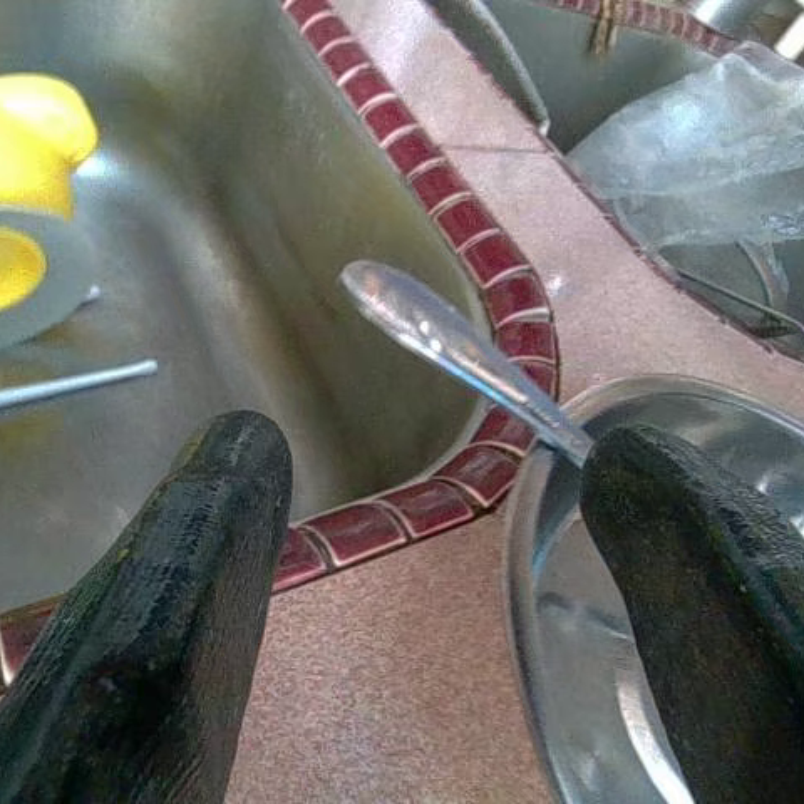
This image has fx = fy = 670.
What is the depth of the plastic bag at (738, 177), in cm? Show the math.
Physical size ~ 15.8 cm
Opposite edges: (676, 83), (780, 239)
Size in pixels = sqrt((780 - 676)**2 + (239 - 83)**2) = 187 px
Distance from the camera = focal length * physical size / size in pixels = 670 * 15.8 / 187 = 56.6 cm
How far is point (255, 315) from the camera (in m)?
0.35
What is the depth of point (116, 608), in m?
0.06
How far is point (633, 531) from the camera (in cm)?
8.9
